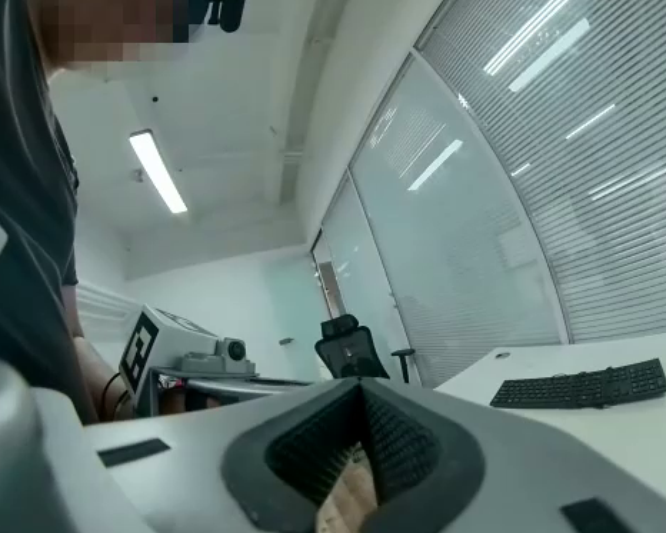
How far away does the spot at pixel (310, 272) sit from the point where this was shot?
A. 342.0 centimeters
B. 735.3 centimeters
A. 342.0 centimeters
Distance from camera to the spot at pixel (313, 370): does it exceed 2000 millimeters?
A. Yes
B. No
A. Yes
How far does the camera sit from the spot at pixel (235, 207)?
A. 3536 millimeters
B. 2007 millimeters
A. 3536 millimeters
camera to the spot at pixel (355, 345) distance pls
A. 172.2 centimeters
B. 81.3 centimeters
A. 172.2 centimeters
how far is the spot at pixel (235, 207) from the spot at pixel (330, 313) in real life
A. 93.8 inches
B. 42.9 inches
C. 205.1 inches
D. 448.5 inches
A. 93.8 inches
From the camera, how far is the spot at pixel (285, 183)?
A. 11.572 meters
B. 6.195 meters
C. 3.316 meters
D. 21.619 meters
C. 3.316 meters
